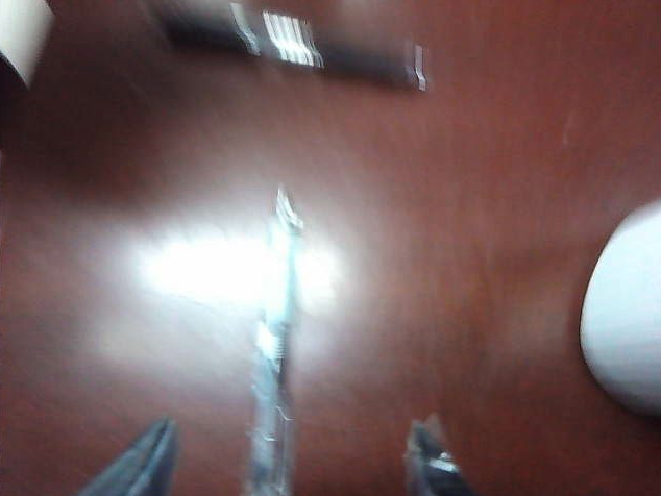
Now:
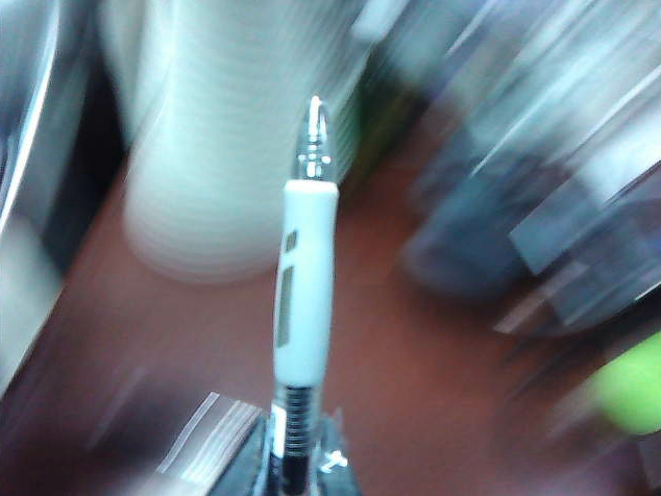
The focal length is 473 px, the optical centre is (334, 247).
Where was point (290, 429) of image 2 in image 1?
moved
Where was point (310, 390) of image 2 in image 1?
moved
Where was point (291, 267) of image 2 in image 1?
moved
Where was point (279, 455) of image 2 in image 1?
moved
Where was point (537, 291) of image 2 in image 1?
out of view
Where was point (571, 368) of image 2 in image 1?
out of view
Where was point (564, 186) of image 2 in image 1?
out of view
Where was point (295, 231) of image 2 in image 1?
moved
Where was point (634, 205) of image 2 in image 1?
out of view
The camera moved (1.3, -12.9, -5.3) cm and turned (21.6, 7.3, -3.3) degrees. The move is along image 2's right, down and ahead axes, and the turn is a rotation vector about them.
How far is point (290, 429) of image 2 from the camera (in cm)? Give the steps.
In image 1: it moved, so can't triangulate
Depth by eye ≈ 9.4 cm
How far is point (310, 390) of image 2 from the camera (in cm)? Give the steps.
In image 1: it moved, so can't triangulate
Depth by eye ≈ 9.5 cm
